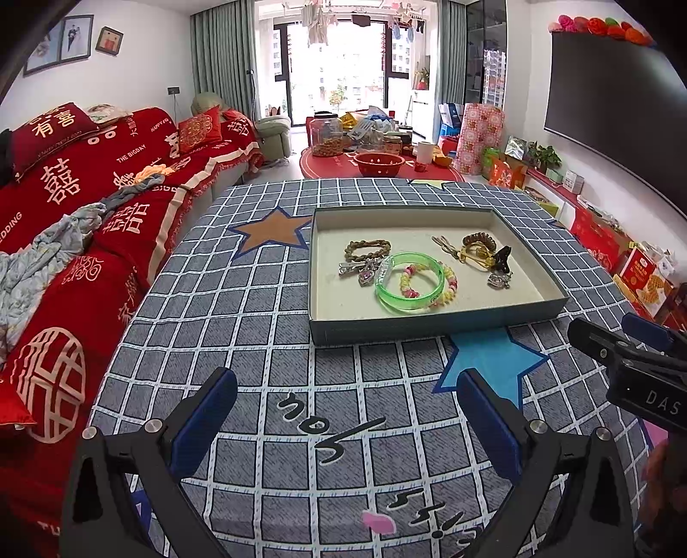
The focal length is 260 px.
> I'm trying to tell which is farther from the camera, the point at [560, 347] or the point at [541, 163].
The point at [541, 163]
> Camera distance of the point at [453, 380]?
20.5 cm
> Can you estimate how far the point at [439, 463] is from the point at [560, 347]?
18.9 cm
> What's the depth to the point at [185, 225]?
101.6 cm
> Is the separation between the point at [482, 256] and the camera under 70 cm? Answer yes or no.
Yes
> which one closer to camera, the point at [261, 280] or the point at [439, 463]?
The point at [439, 463]
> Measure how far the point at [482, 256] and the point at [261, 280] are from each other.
28.8 cm
